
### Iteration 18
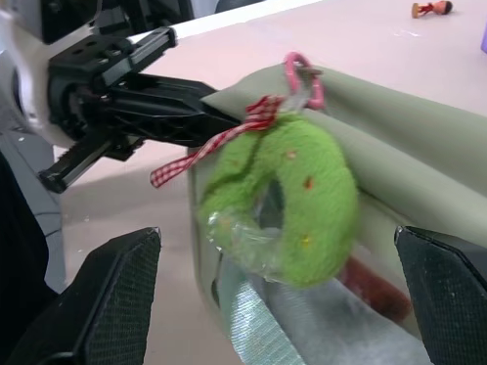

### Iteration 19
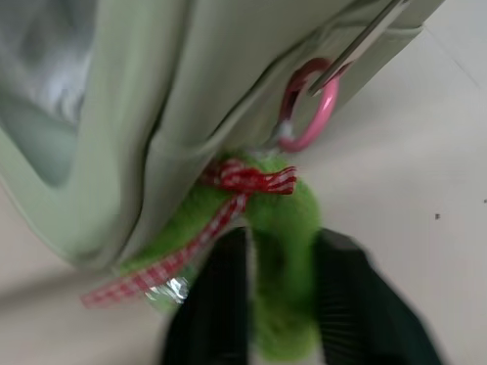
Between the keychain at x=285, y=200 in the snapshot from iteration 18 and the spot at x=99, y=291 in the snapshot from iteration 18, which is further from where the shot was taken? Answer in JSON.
{"result": "keychain at x=285, y=200 in the snapshot from iteration 18"}
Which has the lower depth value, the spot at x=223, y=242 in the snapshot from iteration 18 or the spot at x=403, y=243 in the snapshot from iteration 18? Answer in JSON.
{"result": "spot at x=403, y=243 in the snapshot from iteration 18"}
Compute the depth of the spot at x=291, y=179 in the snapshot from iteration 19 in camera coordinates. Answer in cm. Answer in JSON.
{"result_cm": 9.7}
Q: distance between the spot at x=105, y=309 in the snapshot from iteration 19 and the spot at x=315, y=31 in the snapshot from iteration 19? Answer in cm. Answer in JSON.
{"result_cm": 9.6}
